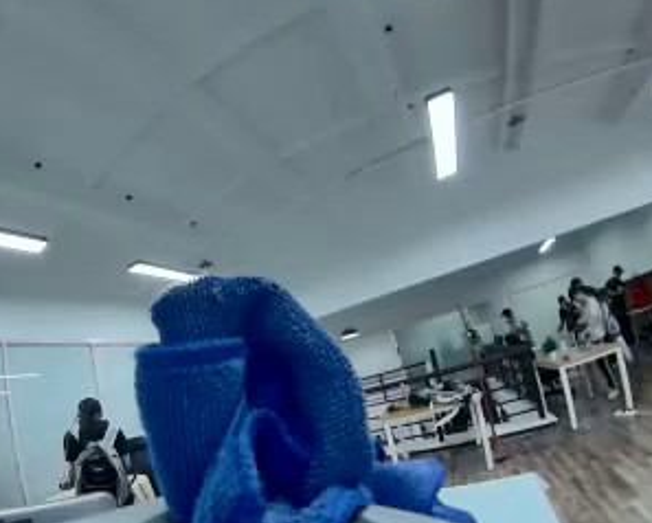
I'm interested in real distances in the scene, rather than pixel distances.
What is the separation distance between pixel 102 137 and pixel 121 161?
35.1cm

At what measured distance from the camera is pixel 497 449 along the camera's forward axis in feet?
10.264

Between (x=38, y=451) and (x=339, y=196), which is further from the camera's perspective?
(x=339, y=196)

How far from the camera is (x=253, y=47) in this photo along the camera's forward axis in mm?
2449

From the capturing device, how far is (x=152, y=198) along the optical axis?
138.88 inches

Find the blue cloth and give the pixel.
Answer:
(253, 449)

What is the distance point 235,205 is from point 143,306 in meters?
2.001

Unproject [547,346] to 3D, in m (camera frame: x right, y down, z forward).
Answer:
(2.798, 0.921, 3.798)

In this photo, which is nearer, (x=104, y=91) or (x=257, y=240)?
(x=104, y=91)

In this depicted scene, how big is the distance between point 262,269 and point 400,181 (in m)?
2.443

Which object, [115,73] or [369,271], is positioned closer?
[115,73]

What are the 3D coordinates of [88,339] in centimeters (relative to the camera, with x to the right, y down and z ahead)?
(-284.7, 84.7, 328.1)

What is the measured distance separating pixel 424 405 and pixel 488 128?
10.776 ft

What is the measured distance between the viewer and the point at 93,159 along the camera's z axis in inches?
106.08

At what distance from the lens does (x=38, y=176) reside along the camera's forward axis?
2.483 metres

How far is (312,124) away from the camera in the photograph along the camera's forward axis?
3.404 m

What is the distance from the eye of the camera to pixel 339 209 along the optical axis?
4967 millimetres

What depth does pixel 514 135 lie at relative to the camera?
4078 millimetres
